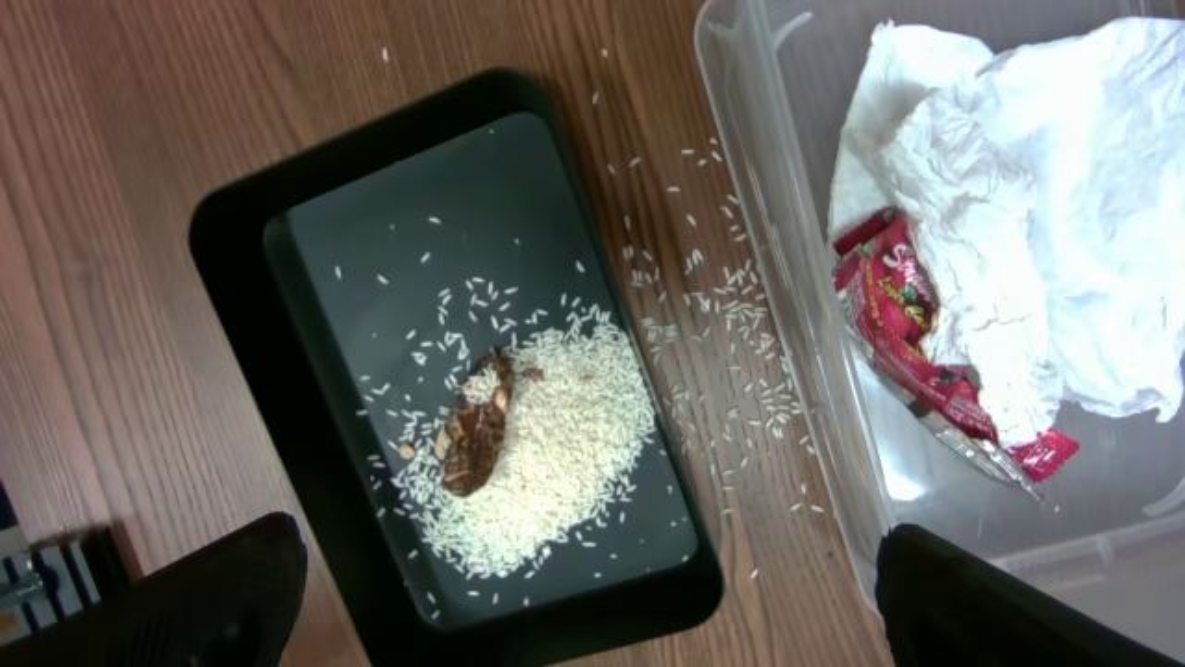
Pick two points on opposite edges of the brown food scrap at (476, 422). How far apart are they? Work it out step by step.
Real span ≈ 2.7 cm
Edges: (453, 415), (504, 432)
Span in the image = √((504 − 453)² + (432 − 415)²) = 54 px
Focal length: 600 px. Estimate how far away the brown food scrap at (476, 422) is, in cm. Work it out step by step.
Distance from the camera = focal length × real span / span in the image = 600 × 2.7 / 54 = 30.0 cm
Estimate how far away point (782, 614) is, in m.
0.320
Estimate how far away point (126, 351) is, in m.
0.334
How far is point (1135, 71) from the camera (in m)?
0.244
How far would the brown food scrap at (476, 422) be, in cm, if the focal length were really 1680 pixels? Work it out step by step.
Distance from the camera = focal length × real span / span in the image = 1680 × 2.7 / 54 = 84.0 cm
